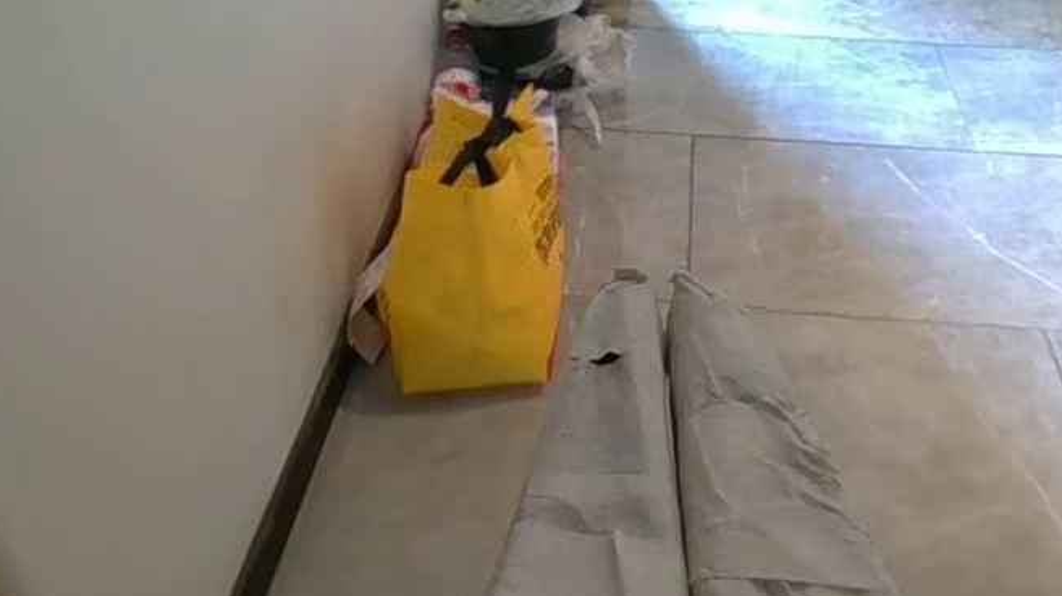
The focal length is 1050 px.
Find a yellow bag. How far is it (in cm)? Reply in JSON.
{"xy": [476, 264], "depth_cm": 100.1}
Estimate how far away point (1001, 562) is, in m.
0.964
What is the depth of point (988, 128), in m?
1.589
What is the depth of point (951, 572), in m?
0.957
